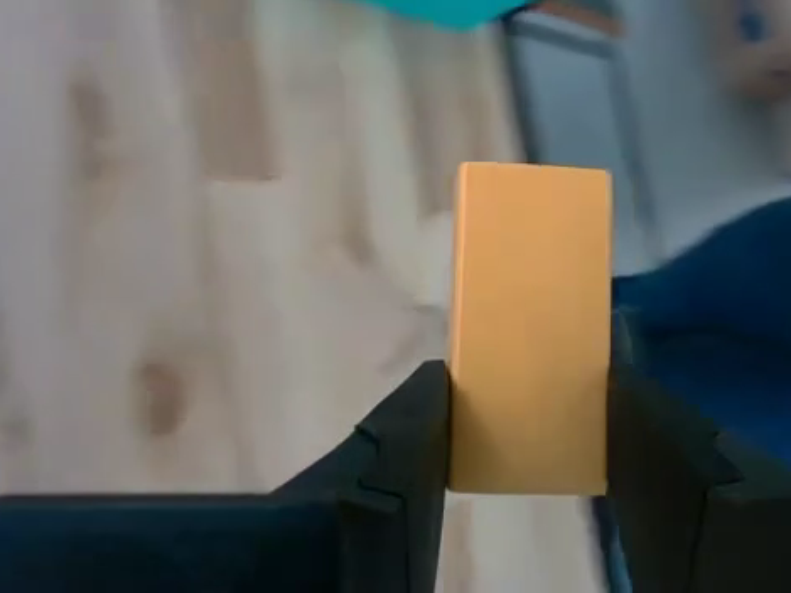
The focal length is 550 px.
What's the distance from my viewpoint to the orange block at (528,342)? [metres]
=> 0.104 m.
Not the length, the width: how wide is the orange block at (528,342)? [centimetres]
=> 3.0 cm.
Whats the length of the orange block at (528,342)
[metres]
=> 0.063 m.
